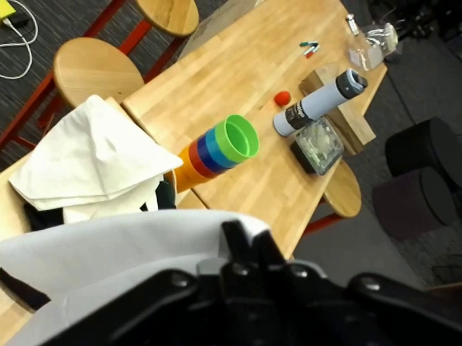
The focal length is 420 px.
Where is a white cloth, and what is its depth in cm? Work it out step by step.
Location: (94, 167)
Endpoints: (64, 211), (134, 124)
Size in the image = √((134 − 64)² + (211 − 124)²) = 112 px
Physical size ≈ 18.4 cm
Distance from the camera = focal length × physical size ÷ size in the image = 420 × 18.4 ÷ 112 = 69.0 cm
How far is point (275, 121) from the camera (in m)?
1.322
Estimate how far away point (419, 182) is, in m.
3.270
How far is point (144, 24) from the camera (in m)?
1.744
